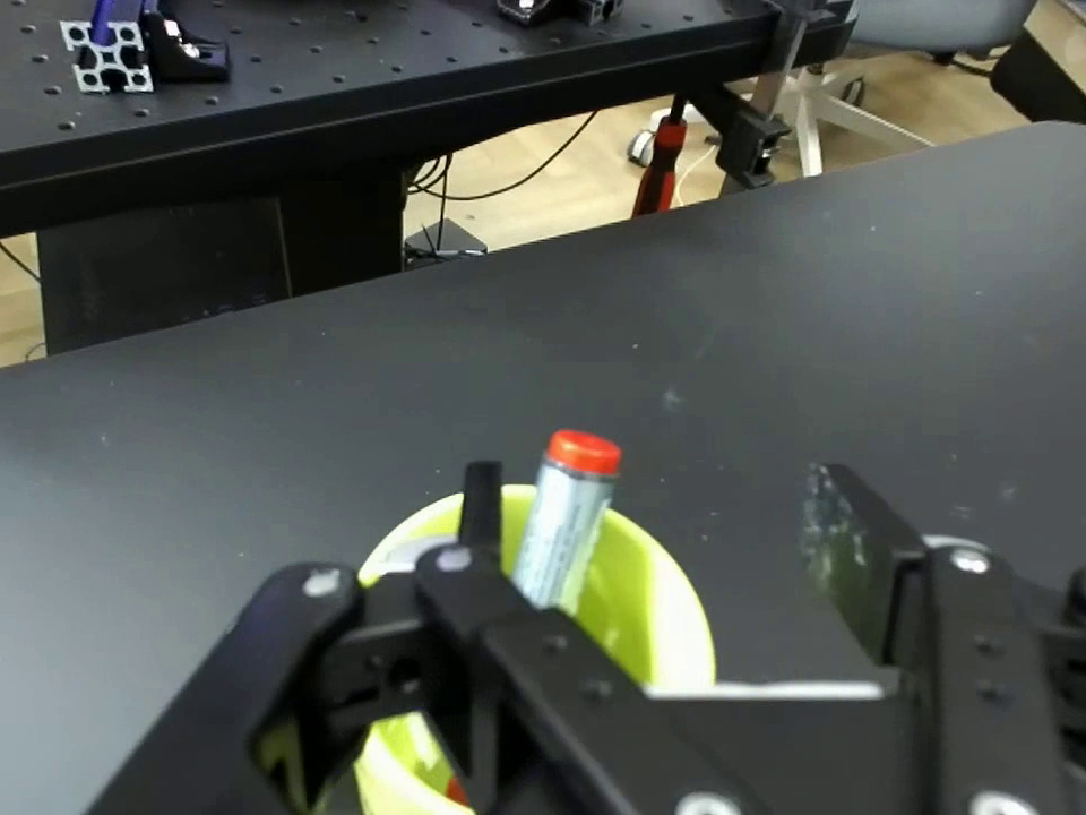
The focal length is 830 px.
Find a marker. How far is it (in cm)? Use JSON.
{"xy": [574, 479], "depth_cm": 19.6}
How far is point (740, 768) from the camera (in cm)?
8.4
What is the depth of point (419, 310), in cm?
39.3
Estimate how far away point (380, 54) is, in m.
0.413
